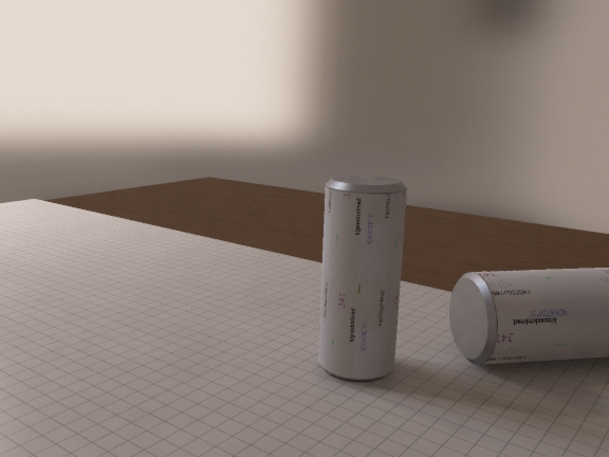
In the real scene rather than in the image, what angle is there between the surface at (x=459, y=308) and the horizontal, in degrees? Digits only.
90
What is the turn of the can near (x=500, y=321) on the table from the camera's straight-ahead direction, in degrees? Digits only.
77
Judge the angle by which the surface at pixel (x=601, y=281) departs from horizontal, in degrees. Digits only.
27
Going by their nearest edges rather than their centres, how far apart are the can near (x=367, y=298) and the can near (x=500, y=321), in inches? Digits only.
2.2
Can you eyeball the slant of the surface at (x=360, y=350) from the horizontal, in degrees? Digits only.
90
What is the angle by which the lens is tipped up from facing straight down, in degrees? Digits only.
77
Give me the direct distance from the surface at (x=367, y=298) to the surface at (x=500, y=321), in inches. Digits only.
3.7
